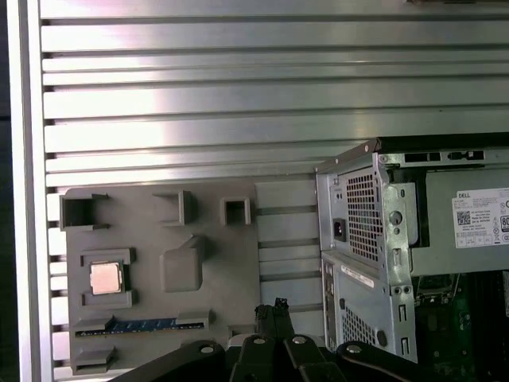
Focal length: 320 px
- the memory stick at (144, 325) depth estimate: 34.9 cm.
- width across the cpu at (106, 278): 3.5 cm.
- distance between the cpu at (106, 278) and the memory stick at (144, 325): 6.7 cm.
